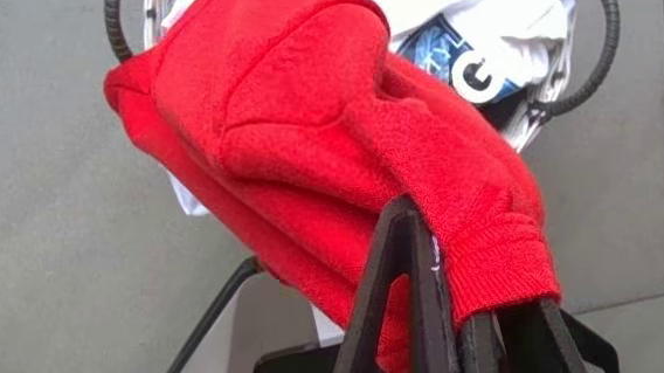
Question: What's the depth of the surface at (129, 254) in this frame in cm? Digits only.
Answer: 107.3

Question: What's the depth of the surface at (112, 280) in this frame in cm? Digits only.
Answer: 107.6

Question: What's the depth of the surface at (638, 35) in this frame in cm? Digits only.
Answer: 110.6

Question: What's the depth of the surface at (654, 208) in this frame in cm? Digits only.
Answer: 116.1

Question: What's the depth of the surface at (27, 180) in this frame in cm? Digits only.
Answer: 103.7

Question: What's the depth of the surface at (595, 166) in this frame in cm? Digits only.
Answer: 113.5

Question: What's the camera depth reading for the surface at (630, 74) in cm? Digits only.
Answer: 111.3

